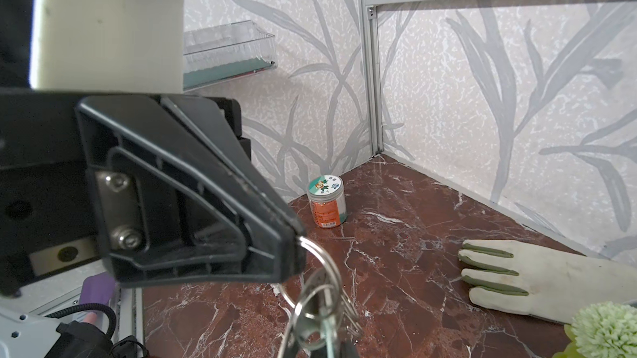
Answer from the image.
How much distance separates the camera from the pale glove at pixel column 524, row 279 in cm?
44.3 cm
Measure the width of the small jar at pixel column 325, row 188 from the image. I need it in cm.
7.8 cm
